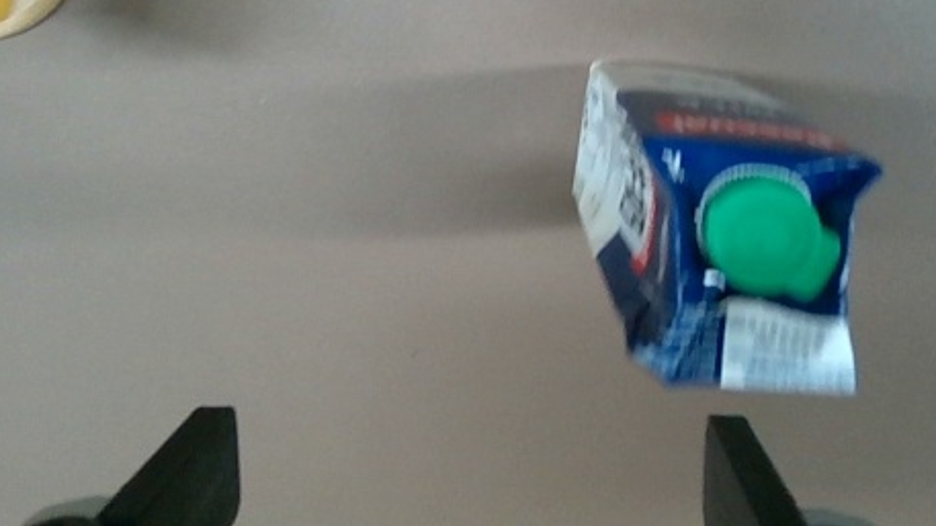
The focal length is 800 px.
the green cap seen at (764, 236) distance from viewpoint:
0.22 metres
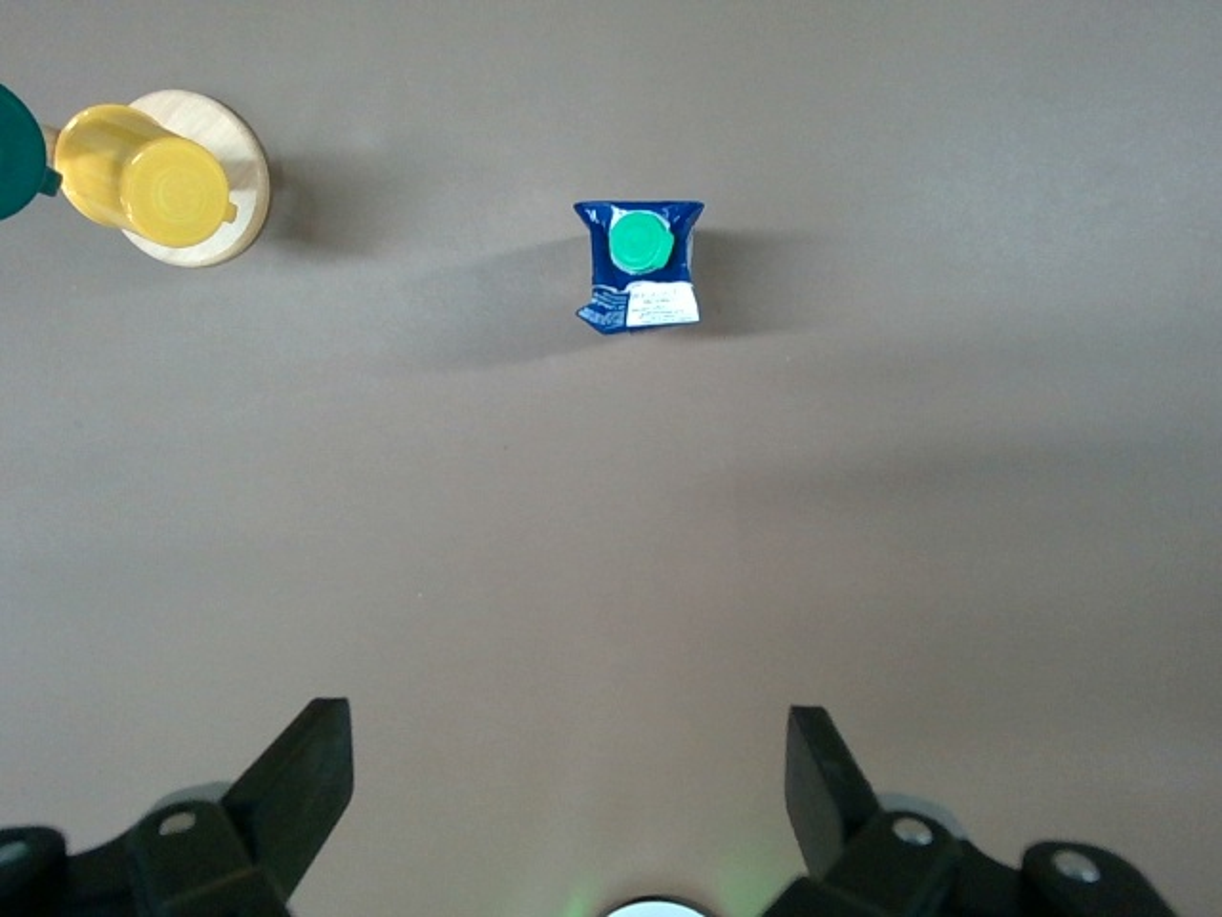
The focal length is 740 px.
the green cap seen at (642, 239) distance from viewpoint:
0.39 metres
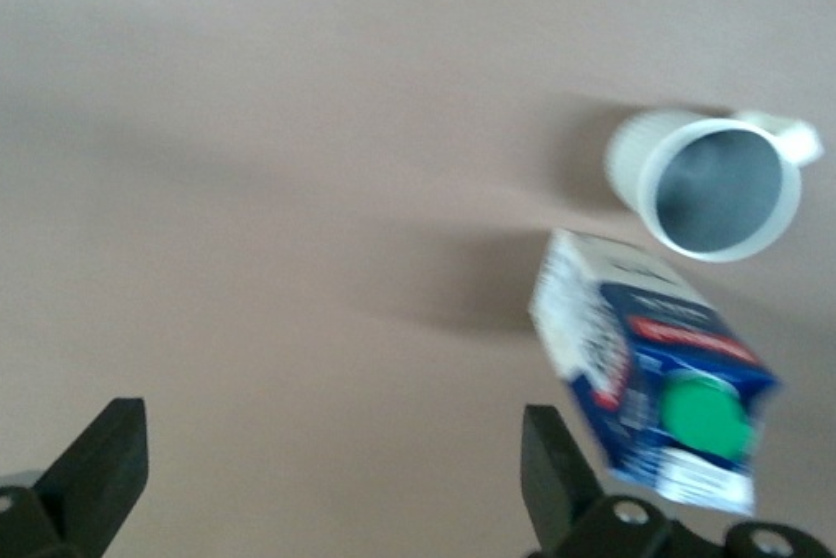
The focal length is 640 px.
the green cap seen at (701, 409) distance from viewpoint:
0.29 metres
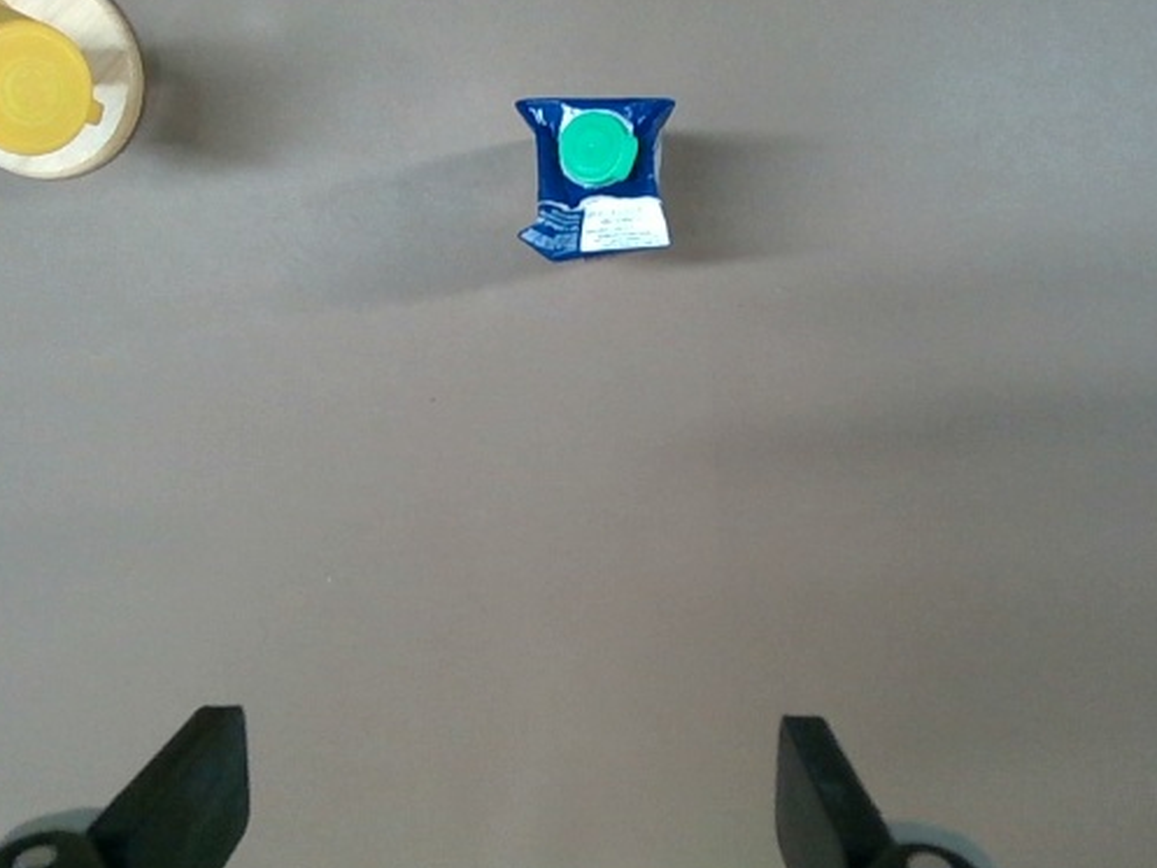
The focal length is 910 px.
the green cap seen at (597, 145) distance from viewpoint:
0.39 metres
